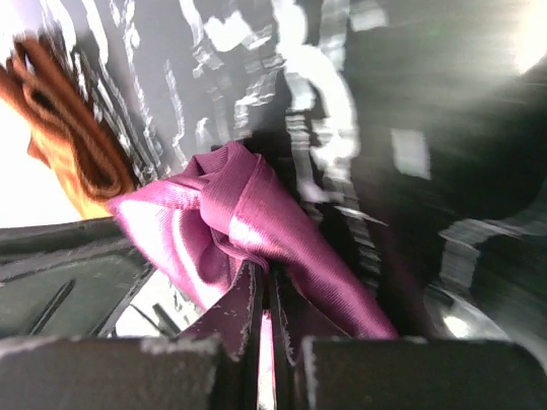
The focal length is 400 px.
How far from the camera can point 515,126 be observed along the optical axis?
6.4 cm

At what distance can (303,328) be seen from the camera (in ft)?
0.270

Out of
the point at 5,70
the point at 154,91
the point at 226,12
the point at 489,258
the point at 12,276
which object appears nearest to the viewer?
the point at 489,258

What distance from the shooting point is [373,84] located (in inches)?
3.19

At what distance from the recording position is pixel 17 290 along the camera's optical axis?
0.447ft

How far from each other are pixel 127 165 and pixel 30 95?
0.074 m

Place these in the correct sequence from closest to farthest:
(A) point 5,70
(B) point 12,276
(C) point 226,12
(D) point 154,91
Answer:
1. (C) point 226,12
2. (B) point 12,276
3. (D) point 154,91
4. (A) point 5,70

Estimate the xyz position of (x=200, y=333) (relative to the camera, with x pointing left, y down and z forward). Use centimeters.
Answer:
(1.5, 2.6, 8.0)

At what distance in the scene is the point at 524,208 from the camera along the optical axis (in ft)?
0.227

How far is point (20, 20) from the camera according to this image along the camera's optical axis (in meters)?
0.302

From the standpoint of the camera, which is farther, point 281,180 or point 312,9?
point 281,180

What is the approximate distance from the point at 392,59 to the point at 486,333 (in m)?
0.065

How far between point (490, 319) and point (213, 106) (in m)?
0.104

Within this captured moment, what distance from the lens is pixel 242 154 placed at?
121 mm

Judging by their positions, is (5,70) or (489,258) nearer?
(489,258)

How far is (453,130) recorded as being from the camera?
0.073m

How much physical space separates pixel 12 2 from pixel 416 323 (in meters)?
0.346

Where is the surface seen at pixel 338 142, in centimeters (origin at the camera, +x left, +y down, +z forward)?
(-1.6, -1.5, 9.8)

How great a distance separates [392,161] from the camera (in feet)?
0.287

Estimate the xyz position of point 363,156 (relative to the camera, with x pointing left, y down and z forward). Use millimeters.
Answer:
(-21, -11, 93)

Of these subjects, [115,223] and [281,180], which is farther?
[115,223]

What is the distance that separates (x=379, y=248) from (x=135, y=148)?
0.574 feet
